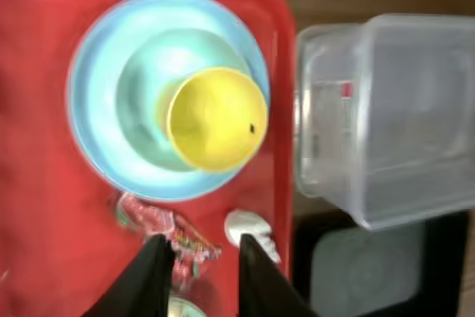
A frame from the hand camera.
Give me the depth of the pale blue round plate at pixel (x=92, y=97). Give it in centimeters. Approximately 29.6cm
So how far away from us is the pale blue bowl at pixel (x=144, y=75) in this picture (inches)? Approximately 12.3in
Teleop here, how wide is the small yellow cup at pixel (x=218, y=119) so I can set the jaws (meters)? Approximately 0.075m
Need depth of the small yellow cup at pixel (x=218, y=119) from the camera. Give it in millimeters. Approximately 261mm
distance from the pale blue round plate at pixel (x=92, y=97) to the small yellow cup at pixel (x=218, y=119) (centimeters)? Approximately 11.5cm
